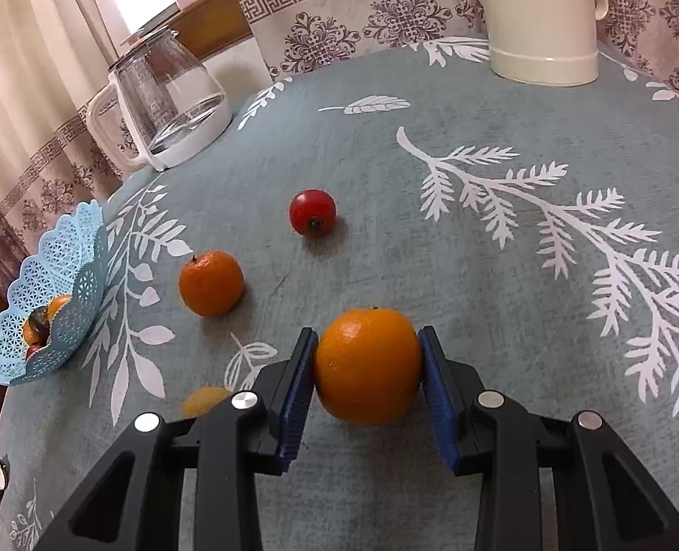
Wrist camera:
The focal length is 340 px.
The yellowish fruit near [204, 398] has a depth from the camera of thirteen centimetres.
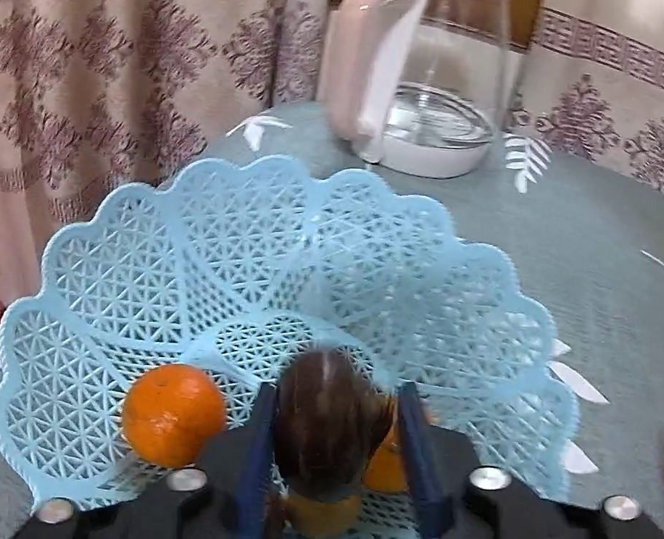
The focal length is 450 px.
The dark brown fruit near [324, 427] has a depth from the camera of ten centimetres.
